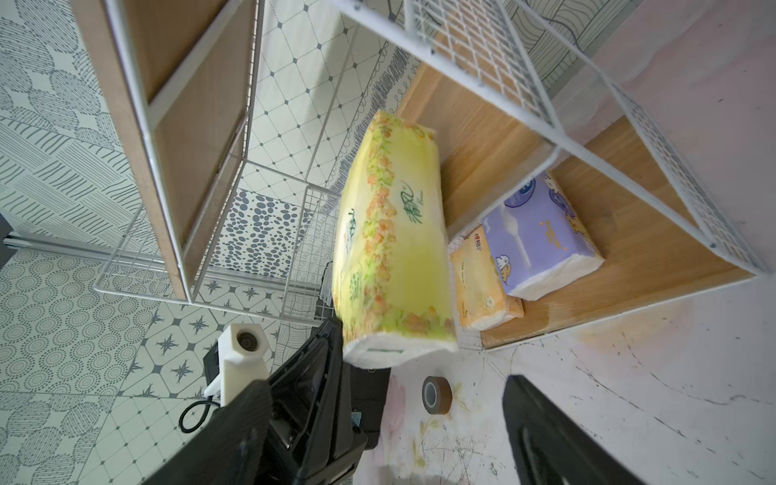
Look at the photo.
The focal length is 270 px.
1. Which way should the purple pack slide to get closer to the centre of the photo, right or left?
left
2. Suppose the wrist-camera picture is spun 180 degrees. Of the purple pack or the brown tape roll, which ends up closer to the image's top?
the brown tape roll
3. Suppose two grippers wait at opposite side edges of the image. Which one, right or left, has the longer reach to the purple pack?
left
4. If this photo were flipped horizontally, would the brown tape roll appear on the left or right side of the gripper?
left
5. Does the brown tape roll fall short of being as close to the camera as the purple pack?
yes
